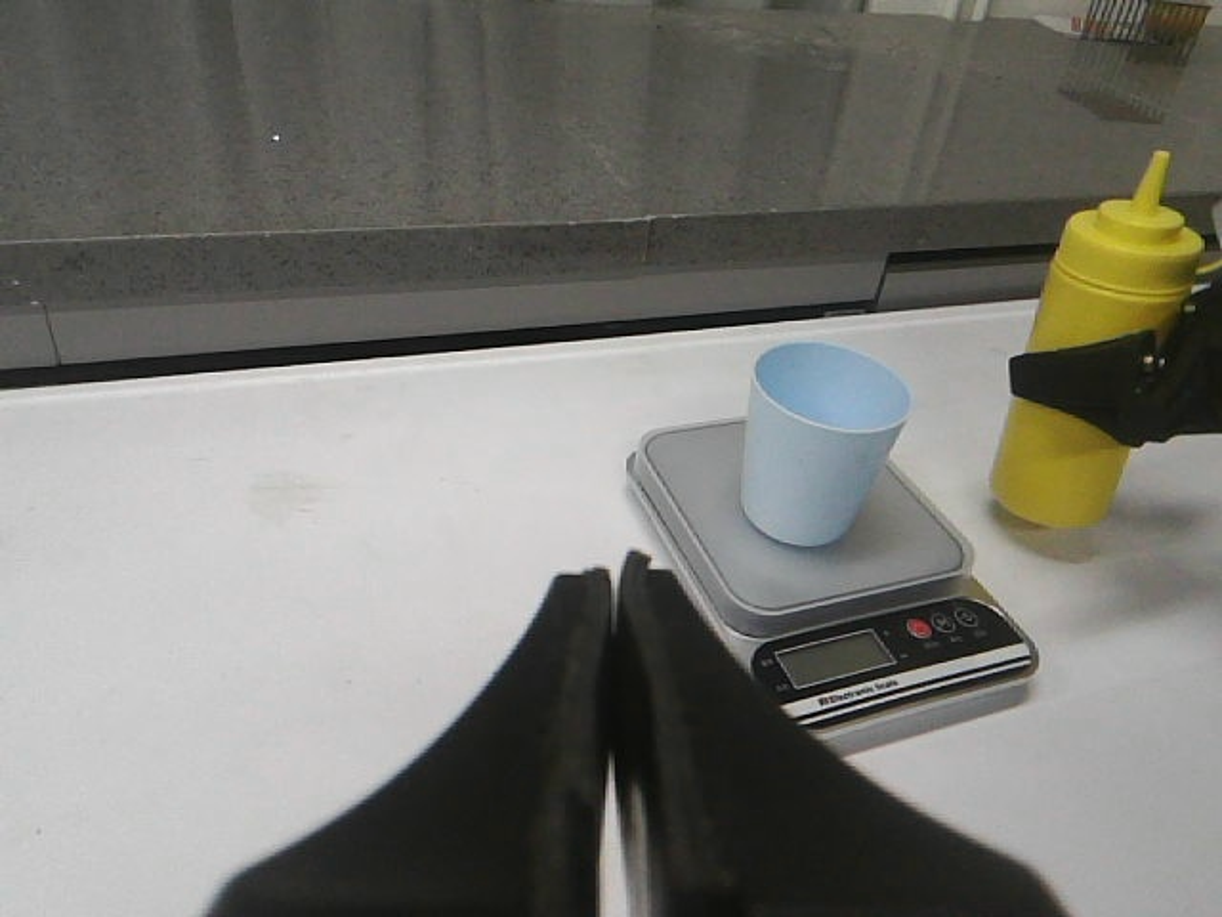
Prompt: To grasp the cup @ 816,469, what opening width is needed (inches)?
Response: 2.6 inches

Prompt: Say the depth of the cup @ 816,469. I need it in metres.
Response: 0.429 metres

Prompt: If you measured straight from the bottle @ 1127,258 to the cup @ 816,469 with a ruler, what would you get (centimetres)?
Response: 17.3 centimetres

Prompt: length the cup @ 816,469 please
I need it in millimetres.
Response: 100 millimetres

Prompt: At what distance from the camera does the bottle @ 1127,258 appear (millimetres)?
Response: 435 millimetres

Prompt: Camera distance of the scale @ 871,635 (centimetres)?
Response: 44.8 centimetres

